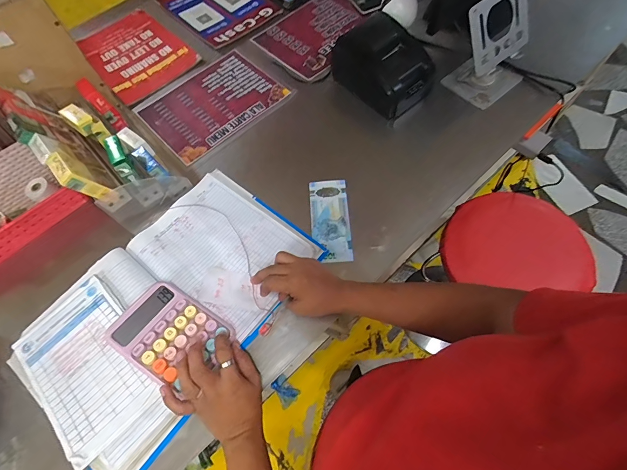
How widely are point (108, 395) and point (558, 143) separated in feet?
6.107

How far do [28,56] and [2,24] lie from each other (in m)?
0.056

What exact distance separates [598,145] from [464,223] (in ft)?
4.059

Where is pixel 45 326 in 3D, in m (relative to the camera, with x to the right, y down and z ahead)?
(-0.403, 0.138, 0.512)

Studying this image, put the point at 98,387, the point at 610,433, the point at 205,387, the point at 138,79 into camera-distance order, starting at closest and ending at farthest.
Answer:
the point at 610,433, the point at 205,387, the point at 98,387, the point at 138,79

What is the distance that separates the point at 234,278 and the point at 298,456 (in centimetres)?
100.6

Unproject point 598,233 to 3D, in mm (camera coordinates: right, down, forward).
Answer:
(1206, -8, 1440)

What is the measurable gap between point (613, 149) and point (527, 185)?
356mm

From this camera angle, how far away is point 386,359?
1335 mm

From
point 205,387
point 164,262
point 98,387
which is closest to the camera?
point 205,387

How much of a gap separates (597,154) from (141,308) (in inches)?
73.57

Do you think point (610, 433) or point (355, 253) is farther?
point (355, 253)

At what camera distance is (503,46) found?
0.639 metres

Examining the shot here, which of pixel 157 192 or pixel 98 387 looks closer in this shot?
pixel 98 387

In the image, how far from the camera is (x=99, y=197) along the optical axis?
20.59 inches

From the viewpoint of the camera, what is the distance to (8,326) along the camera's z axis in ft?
1.838

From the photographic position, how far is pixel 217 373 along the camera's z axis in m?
0.428

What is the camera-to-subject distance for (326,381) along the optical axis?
1.316m

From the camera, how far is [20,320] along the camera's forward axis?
56.9 cm

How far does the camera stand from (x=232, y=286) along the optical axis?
54.1 cm

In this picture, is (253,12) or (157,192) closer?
(157,192)

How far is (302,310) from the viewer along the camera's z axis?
1.613ft

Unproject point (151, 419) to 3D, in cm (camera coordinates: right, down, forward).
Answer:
(-21.4, 24.5, 45.0)
